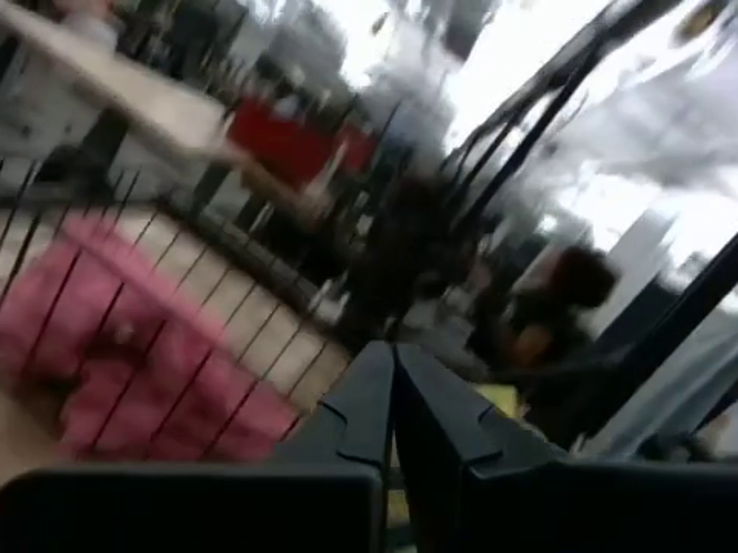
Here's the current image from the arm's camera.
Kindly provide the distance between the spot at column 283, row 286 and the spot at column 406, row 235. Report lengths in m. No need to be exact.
~0.28 metres
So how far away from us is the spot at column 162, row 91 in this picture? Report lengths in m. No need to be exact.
~2.00 metres
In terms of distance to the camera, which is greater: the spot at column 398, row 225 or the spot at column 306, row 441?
The spot at column 398, row 225
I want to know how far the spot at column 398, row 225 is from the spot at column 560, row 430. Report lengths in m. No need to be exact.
~0.46 metres
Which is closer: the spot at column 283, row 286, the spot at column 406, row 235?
The spot at column 406, row 235
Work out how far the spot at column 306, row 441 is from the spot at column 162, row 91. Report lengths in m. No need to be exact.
~2.25 metres
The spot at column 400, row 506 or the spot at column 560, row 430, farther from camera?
The spot at column 560, row 430
